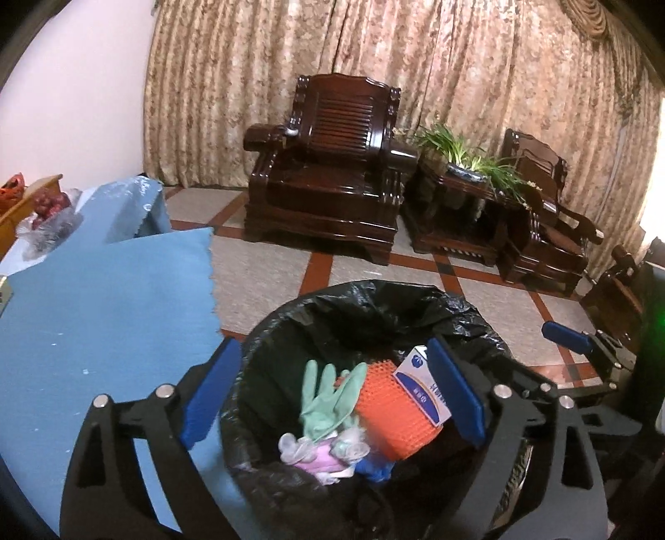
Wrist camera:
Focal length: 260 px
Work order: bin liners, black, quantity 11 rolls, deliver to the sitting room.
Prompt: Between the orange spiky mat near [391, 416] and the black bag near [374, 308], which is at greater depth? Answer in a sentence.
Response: The farther one is the black bag.

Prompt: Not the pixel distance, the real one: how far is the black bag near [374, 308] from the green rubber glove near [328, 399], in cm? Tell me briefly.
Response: About 13.6cm.

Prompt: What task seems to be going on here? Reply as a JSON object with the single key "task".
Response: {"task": "putting items into or taking items out of a bin lined with a black bag"}

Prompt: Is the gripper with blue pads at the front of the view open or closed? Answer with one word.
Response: Open

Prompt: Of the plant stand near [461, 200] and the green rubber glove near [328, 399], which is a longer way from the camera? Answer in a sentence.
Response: The plant stand, it's more distant.

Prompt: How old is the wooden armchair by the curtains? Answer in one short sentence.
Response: I can't tell the chair's age from a photo.

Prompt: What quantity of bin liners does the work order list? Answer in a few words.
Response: 11 rolls

